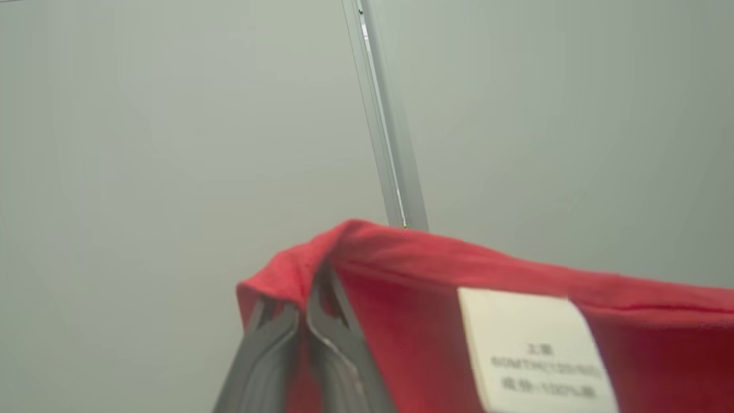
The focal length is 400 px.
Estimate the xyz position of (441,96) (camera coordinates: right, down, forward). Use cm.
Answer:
(14.0, -20.9, 80.5)

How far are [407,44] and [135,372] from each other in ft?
2.45

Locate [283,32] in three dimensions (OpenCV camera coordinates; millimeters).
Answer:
(-149, -310, 713)

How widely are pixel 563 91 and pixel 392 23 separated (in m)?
0.40

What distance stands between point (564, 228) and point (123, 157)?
0.85 metres

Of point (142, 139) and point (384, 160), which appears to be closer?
point (142, 139)

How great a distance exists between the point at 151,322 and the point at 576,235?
837mm

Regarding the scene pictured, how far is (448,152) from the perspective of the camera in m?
0.80

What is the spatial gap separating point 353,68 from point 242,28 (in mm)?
209

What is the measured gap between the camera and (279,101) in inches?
27.22

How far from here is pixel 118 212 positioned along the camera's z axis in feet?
1.85

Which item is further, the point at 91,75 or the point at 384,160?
the point at 384,160

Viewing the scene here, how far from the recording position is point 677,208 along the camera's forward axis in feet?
3.27

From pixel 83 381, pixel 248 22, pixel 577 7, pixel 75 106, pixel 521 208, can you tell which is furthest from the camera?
pixel 577 7

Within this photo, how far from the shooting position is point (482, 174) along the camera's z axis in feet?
2.68

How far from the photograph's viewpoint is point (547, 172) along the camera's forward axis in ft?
2.87

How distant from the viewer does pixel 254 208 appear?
2.121 feet

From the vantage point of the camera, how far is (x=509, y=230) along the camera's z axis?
82.5 cm

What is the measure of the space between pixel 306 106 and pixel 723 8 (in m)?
1.16

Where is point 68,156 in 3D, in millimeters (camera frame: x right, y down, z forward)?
(-451, -80, 546)

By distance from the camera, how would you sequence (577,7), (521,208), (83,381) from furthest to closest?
(577,7) → (521,208) → (83,381)

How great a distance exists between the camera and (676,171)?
100.8 cm

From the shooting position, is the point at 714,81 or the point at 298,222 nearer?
the point at 298,222
